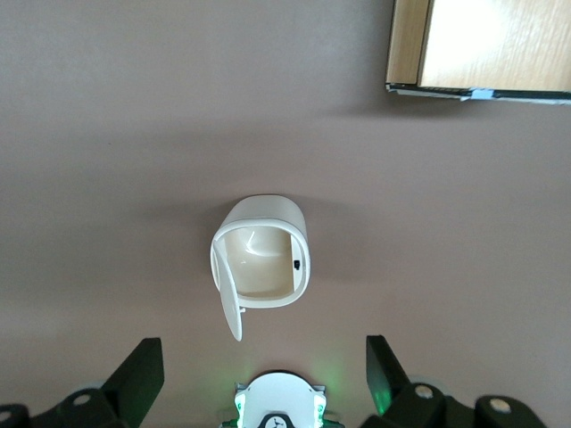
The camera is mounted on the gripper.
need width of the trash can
~136 mm
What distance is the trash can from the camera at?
~588 mm
